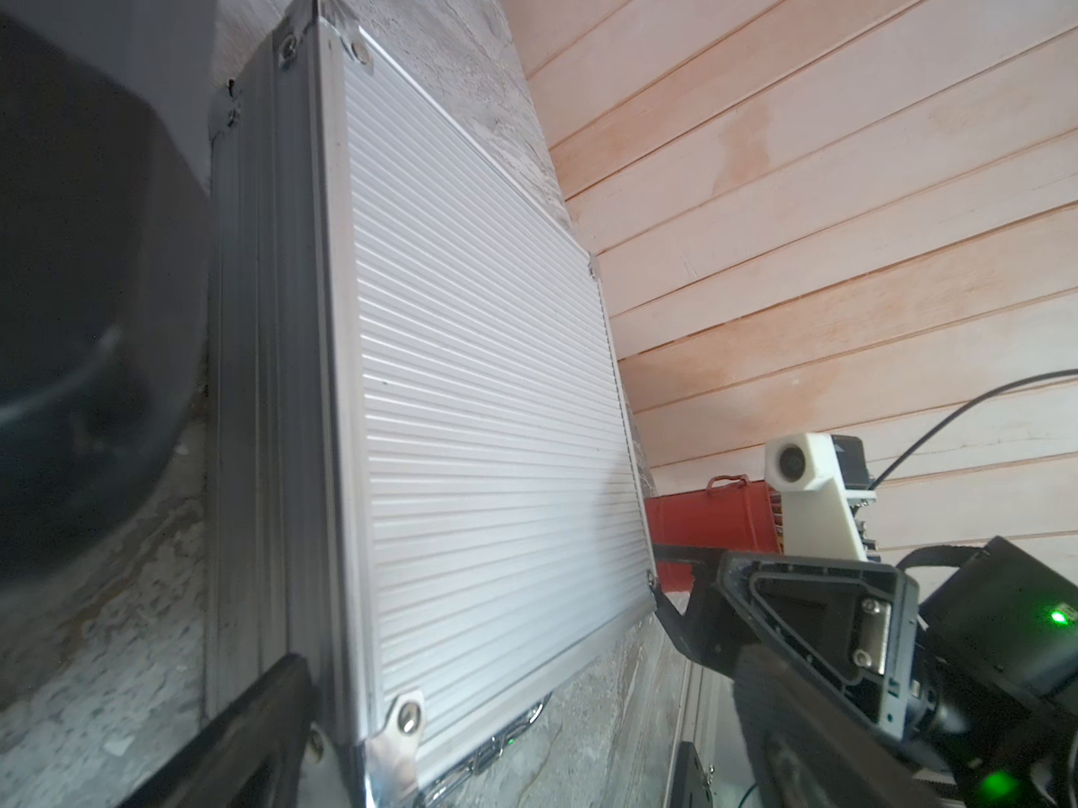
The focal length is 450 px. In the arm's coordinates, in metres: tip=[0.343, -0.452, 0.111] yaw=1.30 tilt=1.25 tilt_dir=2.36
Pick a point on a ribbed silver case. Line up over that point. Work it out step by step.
Ribbed silver case: pixel (431, 543)
Spot straight below the gripper: (428, 672)
Gap right in the image ≈ -0.005 m
Gap up in the image ≈ 0.028 m
Image right, in the arm's axes = (cos(yaw), sin(yaw)) = (cos(1.30), sin(1.30)) = (0.267, 0.964)
Image up, in the arm's axes = (-sin(yaw), cos(yaw)) = (-0.964, 0.267)
Move = gap right · image right + gap up · image up = -0.005 · (0.267, 0.964) + 0.028 · (-0.964, 0.267) = (-0.028, 0.003) m
New position = tip + move = (0.343, -0.452) + (-0.028, 0.003) = (0.315, -0.449) m
Distance to move = √((-0.028)² + 0.003²) = 0.028 m
Lined up already (within 0.02 m)? 0.028 ≥ 0.02, so no
